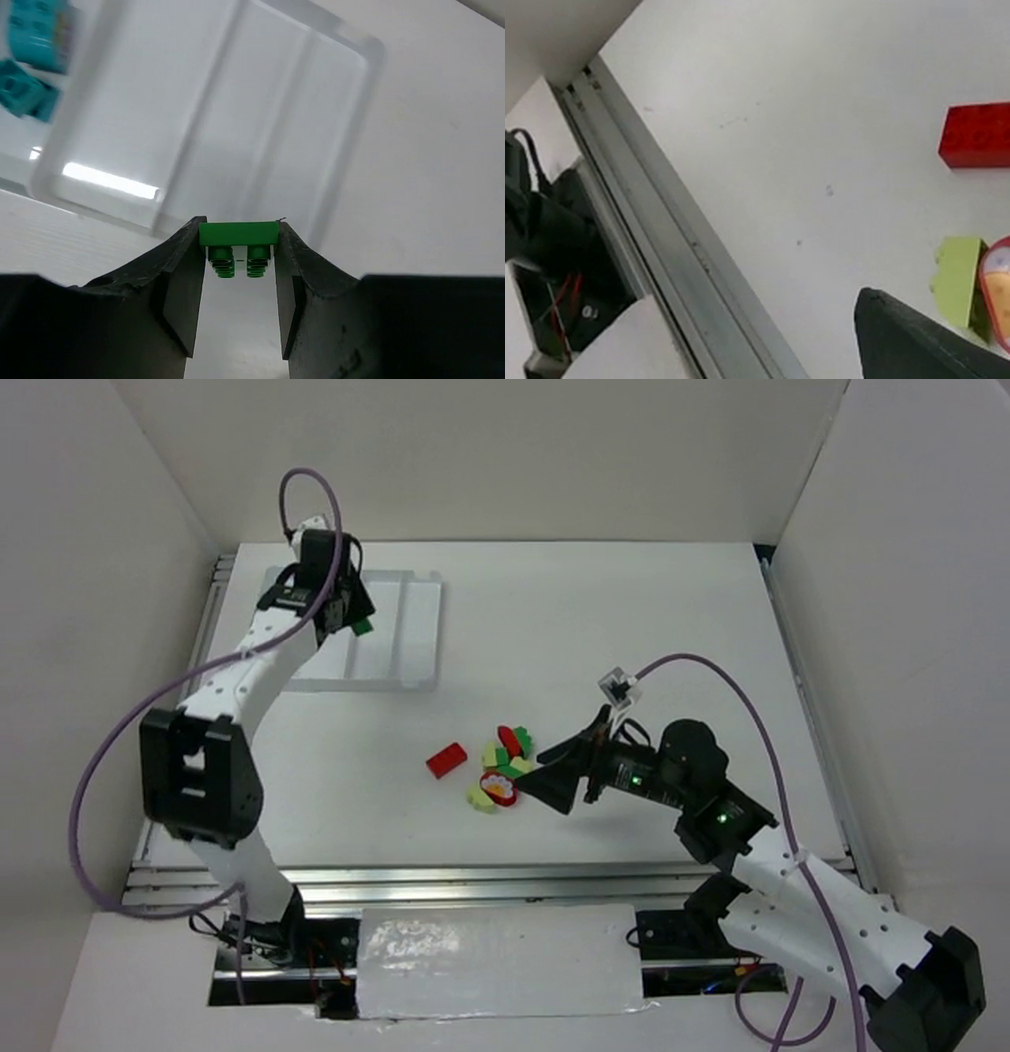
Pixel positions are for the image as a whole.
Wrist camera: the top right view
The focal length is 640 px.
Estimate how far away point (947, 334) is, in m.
0.11
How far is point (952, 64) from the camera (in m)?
0.40
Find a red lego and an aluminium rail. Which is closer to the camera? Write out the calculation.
Red lego: pixel (1007, 133), depth ≈ 33.6 cm
Aluminium rail: pixel (715, 322), depth ≈ 44.6 cm
Compare the depths: 33.6 < 44.6
Closer: red lego
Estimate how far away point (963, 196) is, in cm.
36.0
